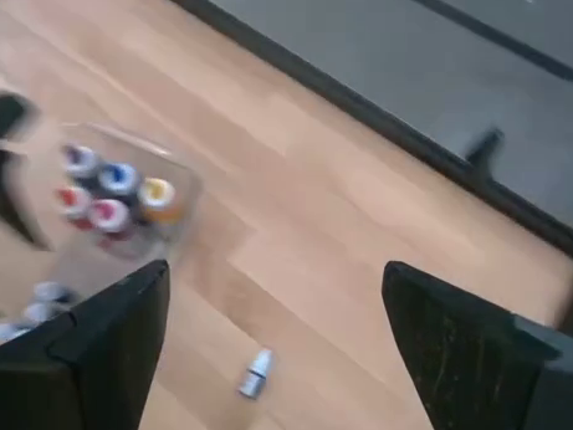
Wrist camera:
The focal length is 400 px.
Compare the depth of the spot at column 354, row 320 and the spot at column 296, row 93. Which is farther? The spot at column 296, row 93
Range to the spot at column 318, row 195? Around 0.473 meters
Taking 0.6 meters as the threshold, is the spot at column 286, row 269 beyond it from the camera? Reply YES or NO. NO
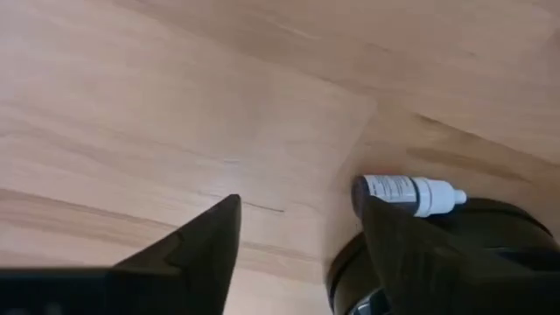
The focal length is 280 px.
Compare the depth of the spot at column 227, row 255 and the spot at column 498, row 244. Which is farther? The spot at column 498, row 244
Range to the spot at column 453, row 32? Around 0.093 meters
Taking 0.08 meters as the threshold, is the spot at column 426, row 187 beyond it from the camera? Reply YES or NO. YES
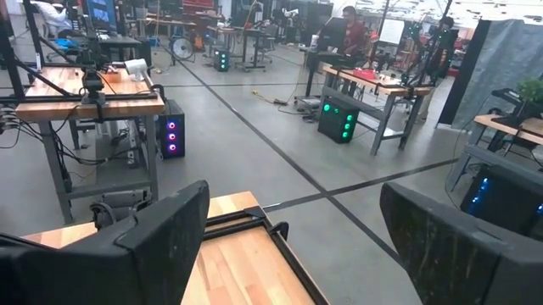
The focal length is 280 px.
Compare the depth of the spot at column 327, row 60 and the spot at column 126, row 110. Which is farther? The spot at column 327, row 60
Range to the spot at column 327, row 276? Around 1.760 meters
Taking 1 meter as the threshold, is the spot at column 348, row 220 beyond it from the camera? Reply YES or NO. YES
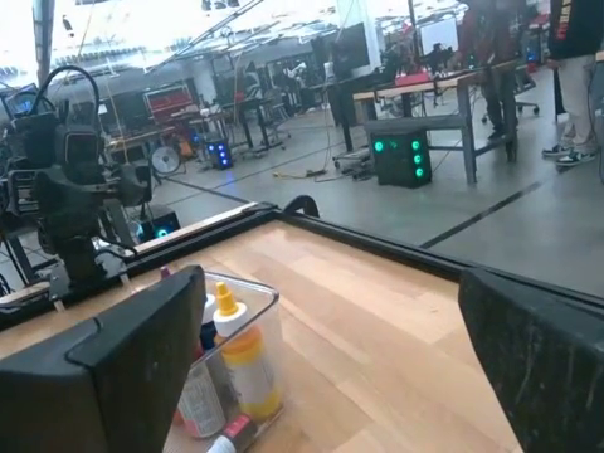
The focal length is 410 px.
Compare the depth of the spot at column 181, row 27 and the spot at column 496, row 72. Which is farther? The spot at column 181, row 27
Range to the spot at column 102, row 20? Around 4.663 meters
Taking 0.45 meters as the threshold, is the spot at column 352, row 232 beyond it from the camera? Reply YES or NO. YES
